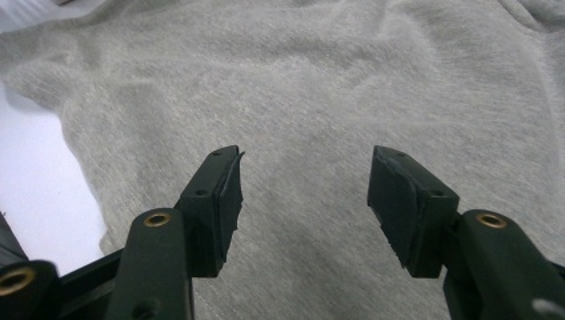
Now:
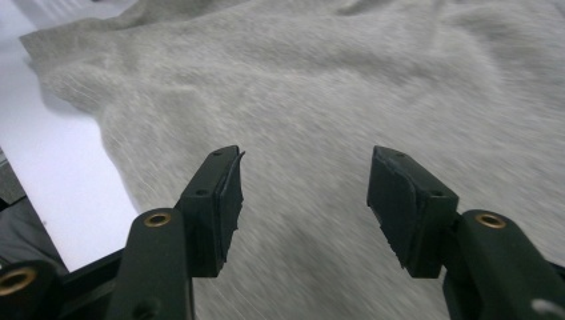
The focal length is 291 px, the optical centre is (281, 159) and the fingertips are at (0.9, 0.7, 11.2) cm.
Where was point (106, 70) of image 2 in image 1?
[65, 66]
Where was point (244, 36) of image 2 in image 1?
[202, 30]
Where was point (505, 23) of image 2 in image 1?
[442, 7]
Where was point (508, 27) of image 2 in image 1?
[444, 11]
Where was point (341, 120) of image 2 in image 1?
[286, 101]
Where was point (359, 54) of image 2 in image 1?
[307, 40]
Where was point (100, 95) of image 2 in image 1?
[60, 90]
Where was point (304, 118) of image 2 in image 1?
[252, 101]
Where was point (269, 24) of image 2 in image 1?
[225, 17]
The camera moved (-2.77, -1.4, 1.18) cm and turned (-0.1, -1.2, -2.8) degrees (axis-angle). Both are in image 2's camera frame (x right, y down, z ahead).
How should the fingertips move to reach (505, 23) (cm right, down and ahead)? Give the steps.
Same point in image 1: (442, 7)
Lens distortion: small
Corrected for the turn = (442, 7) rotated by (0.1, 1.2, 2.8) degrees = (458, 13)
Shift in x = 458 - 505 = -47 px
Pixels from centre = 458 - 281 = 177 px
Depth = (focal length * move right - pixels from centre * move ahead) / shift = (291 * (-2.77) - 177 * 1.18) / (-47) = (-806.07 - 208.86) / (-47) = -1014.93 / (-47) = 21.6 cm
Right of the camera: about 16.8 cm
Down from the camera: about -10.3 cm
From the fingertips = (right, down, depth) - fingertips = (16.8, -10.3, 21.6) - (0.9, 0.7, 11.2) = (15.9, -11.0, 10.4) cm
Is that point where the fingertips would close? no
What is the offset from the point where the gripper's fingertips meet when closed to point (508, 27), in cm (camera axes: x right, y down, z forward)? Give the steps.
Same point in image 1: (444, 11)
Lens distortion: small
Corrected for the turn = (444, 11) rotated by (0.1, 1.2, 2.8) degrees = (459, 17)
Shift in x = 459 - 508 = -49 px
Pixels from centre = 459 - 281 = 178 px
Depth = (focal length * move right - pixels from centre * move ahead) / shift = (291 * (-2.77) - 178 * 1.18) / (-49) = (-806.07 - 210.04) / (-49) = -1016.11 / (-49) = 20.7 cm
Right of the camera: about 16.3 cm
Down from the camera: about -9.6 cm
From the fingertips = (right, down, depth) - fingertips = (16.3, -9.6, 20.7) - (0.9, 0.7, 11.2) = (15.4, -10.3, 9.5) cm
Is that point where the fingertips would close? no
